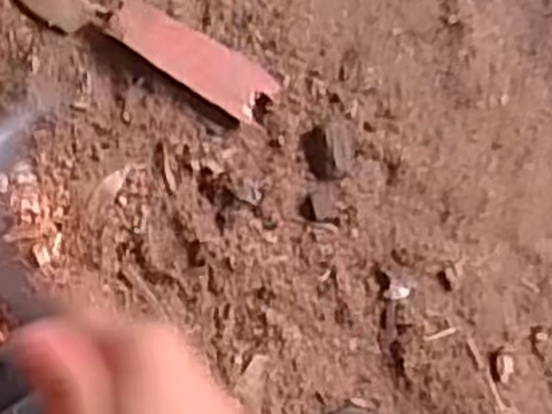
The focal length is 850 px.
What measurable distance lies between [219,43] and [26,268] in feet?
0.856

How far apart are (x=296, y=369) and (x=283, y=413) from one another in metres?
0.040

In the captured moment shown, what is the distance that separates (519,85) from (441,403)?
1.019ft

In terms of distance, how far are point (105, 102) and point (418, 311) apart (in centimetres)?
32.8

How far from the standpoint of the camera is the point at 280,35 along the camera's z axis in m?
0.806

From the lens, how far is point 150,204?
2.397ft

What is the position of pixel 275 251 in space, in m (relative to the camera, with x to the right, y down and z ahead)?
(-0.004, 0.039, 0.761)

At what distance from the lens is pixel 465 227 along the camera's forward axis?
0.831m

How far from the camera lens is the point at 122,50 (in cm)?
73.7

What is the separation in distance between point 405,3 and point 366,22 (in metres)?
0.045

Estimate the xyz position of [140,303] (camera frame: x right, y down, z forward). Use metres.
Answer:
(-0.114, 0.080, 0.710)

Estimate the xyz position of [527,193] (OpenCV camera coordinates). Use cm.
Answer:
(21.6, -0.7, 85.7)

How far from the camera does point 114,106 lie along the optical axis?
2.409 feet

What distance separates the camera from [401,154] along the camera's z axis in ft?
2.705

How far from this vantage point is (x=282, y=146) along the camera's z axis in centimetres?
78.5

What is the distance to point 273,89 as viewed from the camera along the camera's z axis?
791 mm

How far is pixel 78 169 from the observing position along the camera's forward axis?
0.711 m

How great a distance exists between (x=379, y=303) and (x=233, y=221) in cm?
14.7
